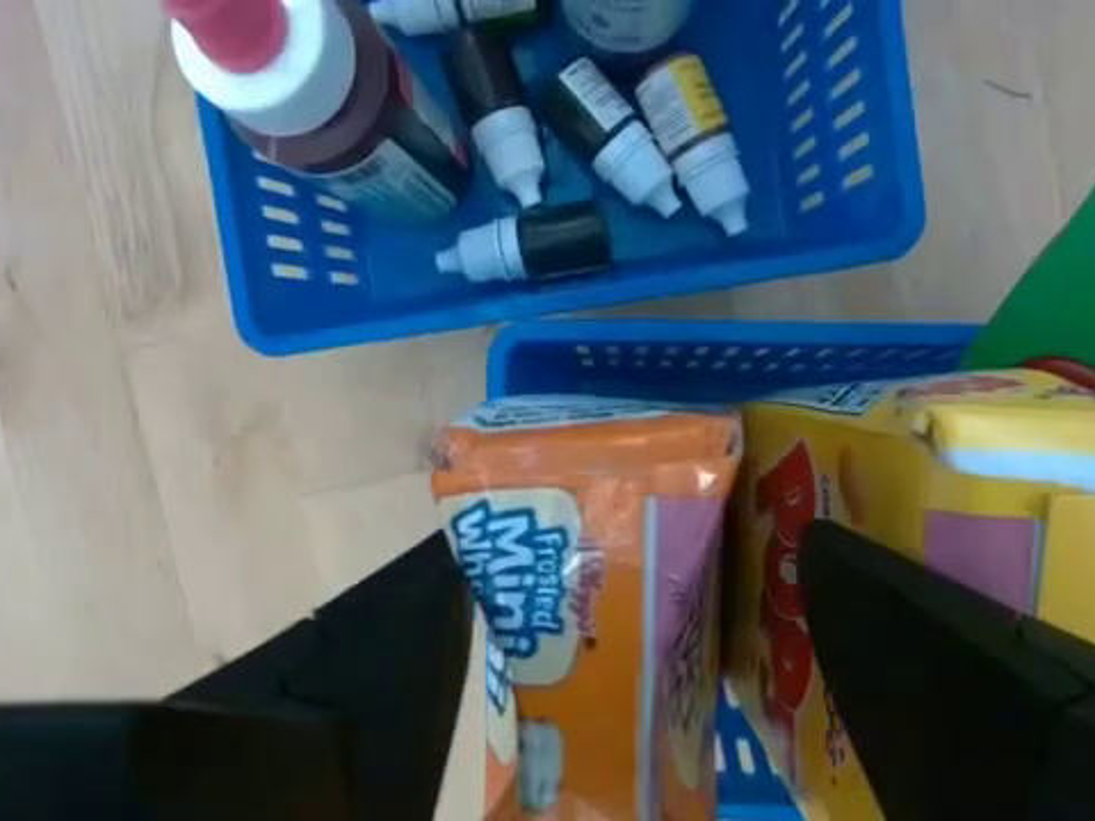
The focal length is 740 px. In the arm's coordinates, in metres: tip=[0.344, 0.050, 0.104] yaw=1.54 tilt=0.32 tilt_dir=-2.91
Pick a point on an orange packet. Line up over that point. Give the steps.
Orange packet: pixel (582, 596)
Spot straight below the gripper: (633, 547)
Offset right in the picture ~ -0.006 m
Offset up in the picture ~ -0.001 m
Picture right, in the arm's axes = (cos(yaw), sin(yaw)) = (cos(1.54), sin(1.54)) = (0.031, 1.000)
Picture up, in the arm's axes = (-sin(yaw), cos(yaw)) = (-1.000, 0.031)
Move = offset right * picture right + offset up * picture up = -0.006 * (0.031, 1.000) + (-0.001) * (-1.000, 0.031) = (0.001, -0.006) m
Goal = tip + move = (0.344, 0.050) + (0.001, -0.006) = (0.345, 0.044) m
Length of the move = sqrt(0.001**2 + (-0.006)**2) = 0.006 m
Lined up already (within 0.02 m)? 0.006 < 0.02, so yes
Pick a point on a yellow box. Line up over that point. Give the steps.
Yellow box: pixel (970, 548)
Spot straight below the gripper: (633, 547)
Offset right in the picture ~ 0.040 m
Offset up in the picture ~ 0.004 m
Picture right, in the arm's axes = (cos(yaw), sin(yaw)) = (cos(1.54), sin(1.54)) = (0.031, 1.000)
Picture up, in the arm's axes = (-sin(yaw), cos(yaw)) = (-1.000, 0.031)
Move = offset right * picture right + offset up * picture up = 0.040 * (0.031, 1.000) + 0.004 * (-1.000, 0.031) = (-0.003, 0.040) m
Goal = tip + move = (0.344, 0.050) + (-0.003, 0.040) = (0.341, 0.090) m
Length of the move = sqrt((-0.003)**2 + 0.040**2) = 0.040 m
Lined up already (within 0.02 m)? 0.040 >= 0.02, so no
